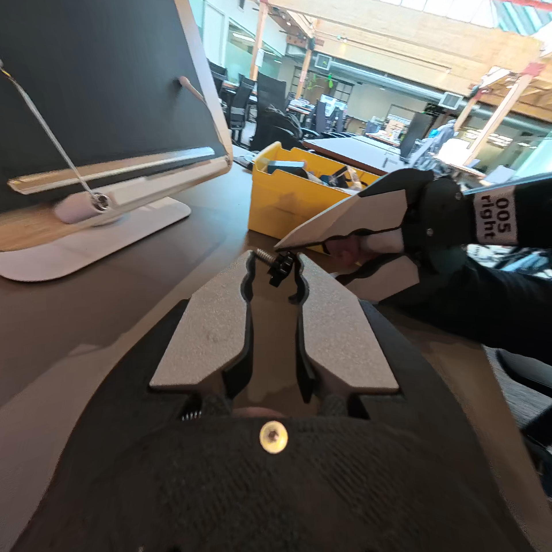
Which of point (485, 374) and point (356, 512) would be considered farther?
point (485, 374)

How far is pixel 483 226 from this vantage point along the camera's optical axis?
176 millimetres

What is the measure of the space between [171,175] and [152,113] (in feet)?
0.214

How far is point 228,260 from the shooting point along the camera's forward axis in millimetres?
292

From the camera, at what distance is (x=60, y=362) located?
157 millimetres

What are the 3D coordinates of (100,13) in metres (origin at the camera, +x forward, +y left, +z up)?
(0.176, 0.134, 0.200)

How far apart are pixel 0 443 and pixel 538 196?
32.9 cm

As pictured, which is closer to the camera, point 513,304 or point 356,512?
point 356,512

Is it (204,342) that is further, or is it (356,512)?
(204,342)

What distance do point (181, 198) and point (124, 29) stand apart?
8.37 inches

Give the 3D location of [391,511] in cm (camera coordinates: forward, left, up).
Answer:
(4.1, -2.0, -4.1)

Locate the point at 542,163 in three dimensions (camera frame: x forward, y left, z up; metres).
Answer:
(4.496, -5.165, 2.185)

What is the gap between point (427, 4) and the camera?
451.3 centimetres

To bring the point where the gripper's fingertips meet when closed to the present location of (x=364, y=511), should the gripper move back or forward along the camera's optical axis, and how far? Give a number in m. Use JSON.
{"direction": "back", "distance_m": 0.112}

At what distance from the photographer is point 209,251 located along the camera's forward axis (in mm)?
296

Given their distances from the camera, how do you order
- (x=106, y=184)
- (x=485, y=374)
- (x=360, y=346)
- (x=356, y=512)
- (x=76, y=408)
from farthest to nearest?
(x=485, y=374)
(x=106, y=184)
(x=76, y=408)
(x=360, y=346)
(x=356, y=512)

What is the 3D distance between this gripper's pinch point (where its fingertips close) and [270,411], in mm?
114

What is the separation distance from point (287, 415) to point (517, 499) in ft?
0.566

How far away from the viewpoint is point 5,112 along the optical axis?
124mm

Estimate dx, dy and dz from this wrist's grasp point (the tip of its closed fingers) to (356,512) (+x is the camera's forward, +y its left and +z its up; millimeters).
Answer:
(-112, -14, -56)

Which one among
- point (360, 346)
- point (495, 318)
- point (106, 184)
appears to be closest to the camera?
point (360, 346)

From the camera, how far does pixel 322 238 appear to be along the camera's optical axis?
141mm

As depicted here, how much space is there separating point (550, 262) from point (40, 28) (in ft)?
9.334

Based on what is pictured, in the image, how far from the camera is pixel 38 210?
136mm

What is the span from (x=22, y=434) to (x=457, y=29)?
24.691 ft

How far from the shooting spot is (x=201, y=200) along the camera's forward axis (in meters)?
0.405

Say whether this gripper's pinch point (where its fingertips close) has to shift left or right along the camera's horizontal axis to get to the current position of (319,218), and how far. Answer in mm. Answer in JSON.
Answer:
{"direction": "right", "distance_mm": 28}
